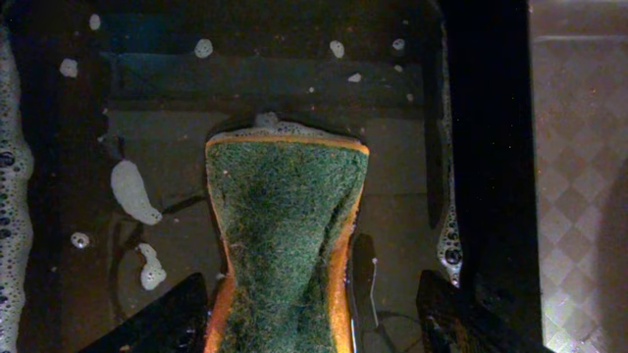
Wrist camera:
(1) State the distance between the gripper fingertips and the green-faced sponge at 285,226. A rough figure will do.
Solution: That's about 0.02 metres.
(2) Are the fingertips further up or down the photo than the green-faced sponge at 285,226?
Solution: The fingertips are further down in the photo.
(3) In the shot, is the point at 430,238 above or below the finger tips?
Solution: In the shot, the point at 430,238 is above the finger tips.
